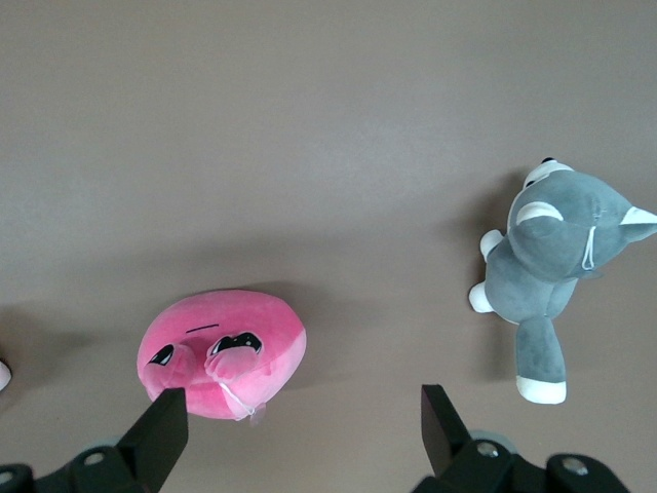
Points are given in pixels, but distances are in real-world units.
What is the distance between the point at x=276, y=75 and the point at x=276, y=205, measured point to point? No need to be exact.
approx. 16 centimeters
The point at x=101, y=345 — depth? No need to be exact.
approx. 53 centimeters
Is it the case that the point at x=568, y=209 is closer to the camera than the point at x=276, y=205?
yes
In this picture, how far from the camera is the point at x=276, y=75? No need to be exact.
approx. 50 centimeters
The point at x=525, y=338 closer than 30 centimeters to the lens?
no
